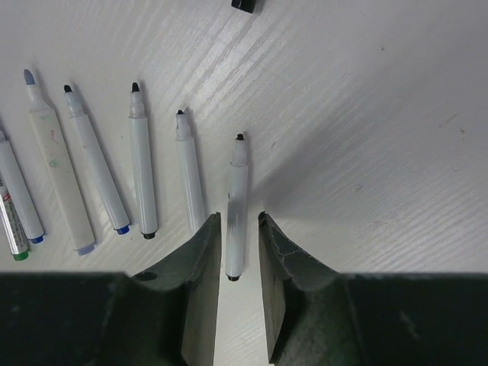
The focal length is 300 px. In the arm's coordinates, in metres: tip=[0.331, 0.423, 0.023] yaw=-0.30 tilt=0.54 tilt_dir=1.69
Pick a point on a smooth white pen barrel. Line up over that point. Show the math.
Smooth white pen barrel: at (238, 192)
Going straight down, the gripper lands at: (243, 210)
Error right in the picture ≈ -0.003 m
Error up in the picture ≈ 0.011 m
Picture right, in the arm's axes = (cos(yaw), sin(yaw)) = (cos(-0.30), sin(-0.30)) = (0.955, -0.296)
Picture up, in the arm's axes = (-sin(yaw), cos(yaw)) = (0.296, 0.955)
Move = error right × picture right + error up × picture up = -0.003 × (0.955, -0.296) + 0.011 × (0.296, 0.955) = (0.000, 0.011) m
Target = tip + move = (0.331, 0.423) + (0.000, 0.011) = (0.331, 0.434) m
Length of the move = √(0.000² + 0.011²) = 0.011 m
Already lined up (within 0.02 m)? 0.011 < 0.02, so yes
